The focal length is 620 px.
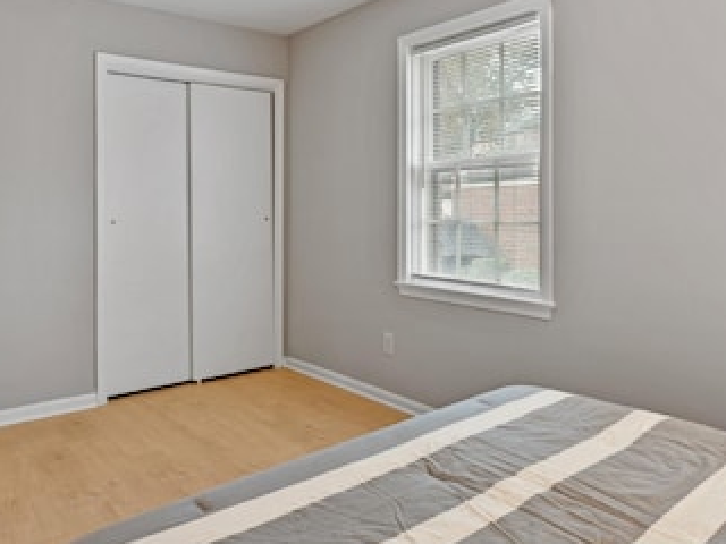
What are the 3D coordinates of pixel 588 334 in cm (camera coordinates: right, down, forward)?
(95, 25, 266)

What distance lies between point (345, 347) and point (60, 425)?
1.66m

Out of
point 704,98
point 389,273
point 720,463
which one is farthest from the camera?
point 389,273

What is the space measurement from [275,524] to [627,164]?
6.48 ft

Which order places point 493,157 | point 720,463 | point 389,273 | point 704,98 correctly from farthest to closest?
point 389,273 > point 493,157 > point 704,98 > point 720,463

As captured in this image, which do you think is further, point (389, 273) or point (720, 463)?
point (389, 273)

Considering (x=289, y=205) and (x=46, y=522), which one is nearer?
(x=46, y=522)

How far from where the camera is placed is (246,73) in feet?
13.7

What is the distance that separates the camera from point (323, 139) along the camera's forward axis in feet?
13.4

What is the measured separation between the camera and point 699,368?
231cm

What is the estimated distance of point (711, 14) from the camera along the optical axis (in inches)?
84.8

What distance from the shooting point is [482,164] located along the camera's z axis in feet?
10.3

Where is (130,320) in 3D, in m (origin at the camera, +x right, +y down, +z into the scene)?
(-1.43, 0.28, 3.87)

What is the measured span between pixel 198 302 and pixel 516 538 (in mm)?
3277

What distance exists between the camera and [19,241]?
11.2 ft

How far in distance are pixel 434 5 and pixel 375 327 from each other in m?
1.86

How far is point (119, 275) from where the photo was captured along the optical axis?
3.80 metres

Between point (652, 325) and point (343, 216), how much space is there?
6.74ft

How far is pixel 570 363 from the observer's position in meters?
2.74

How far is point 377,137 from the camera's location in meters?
3.67

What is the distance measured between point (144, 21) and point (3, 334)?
199 centimetres

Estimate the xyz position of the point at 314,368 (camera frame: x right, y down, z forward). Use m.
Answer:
(-0.33, 0.63, 4.29)

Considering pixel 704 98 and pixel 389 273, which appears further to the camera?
pixel 389 273
